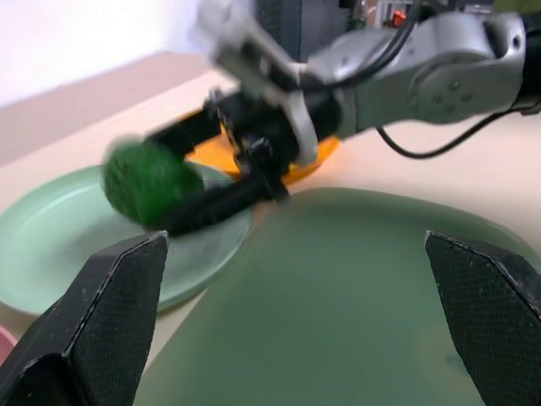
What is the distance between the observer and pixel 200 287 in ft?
0.808

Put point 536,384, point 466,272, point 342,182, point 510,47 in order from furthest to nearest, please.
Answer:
point 342,182
point 510,47
point 466,272
point 536,384

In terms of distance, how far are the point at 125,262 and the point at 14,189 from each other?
1.238 ft

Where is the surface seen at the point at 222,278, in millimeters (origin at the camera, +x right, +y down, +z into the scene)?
(-33, 52, 254)

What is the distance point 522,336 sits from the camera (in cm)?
6.6

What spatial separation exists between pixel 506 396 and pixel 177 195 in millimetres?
203

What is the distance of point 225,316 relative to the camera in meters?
0.228

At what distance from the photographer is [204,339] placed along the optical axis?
21.5 centimetres

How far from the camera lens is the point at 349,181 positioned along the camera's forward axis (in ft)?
1.191

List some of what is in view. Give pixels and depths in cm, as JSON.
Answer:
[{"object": "mint green plate", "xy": [47, 249], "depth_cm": 28.7}]

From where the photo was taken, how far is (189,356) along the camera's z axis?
205mm

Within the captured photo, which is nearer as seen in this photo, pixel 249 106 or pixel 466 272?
pixel 466 272

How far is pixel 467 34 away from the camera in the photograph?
21.9 centimetres

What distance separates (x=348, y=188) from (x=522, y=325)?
28.5cm

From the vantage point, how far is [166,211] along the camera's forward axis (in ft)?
0.780

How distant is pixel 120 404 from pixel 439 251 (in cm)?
8.0

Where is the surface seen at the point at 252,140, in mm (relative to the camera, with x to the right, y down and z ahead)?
(-11, -38, 231)
